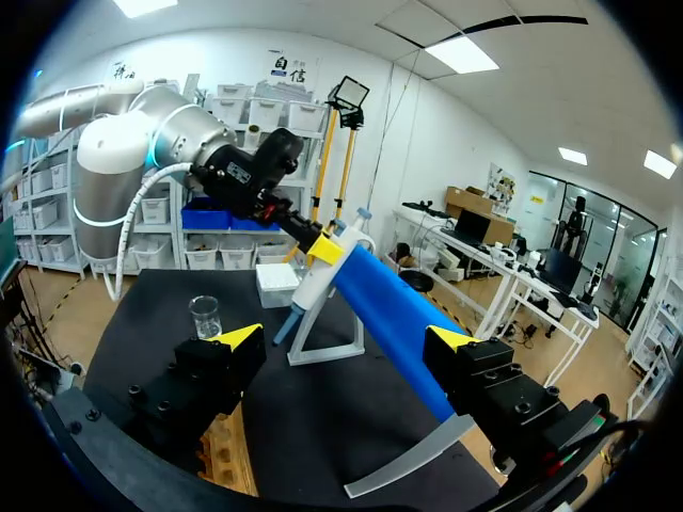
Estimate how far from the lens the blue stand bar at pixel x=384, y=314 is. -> 22.7 cm
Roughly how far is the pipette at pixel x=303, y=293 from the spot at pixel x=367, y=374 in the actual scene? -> 25.3 cm
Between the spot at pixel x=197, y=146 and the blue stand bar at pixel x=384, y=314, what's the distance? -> 27.4 cm
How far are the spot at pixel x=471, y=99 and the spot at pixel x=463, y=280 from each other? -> 271.6 cm
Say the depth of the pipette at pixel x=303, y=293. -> 27.5 cm
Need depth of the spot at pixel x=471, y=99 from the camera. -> 241.3 cm
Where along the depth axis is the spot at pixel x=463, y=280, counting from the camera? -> 290.2 cm
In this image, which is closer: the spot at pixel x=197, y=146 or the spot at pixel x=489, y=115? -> the spot at pixel x=197, y=146
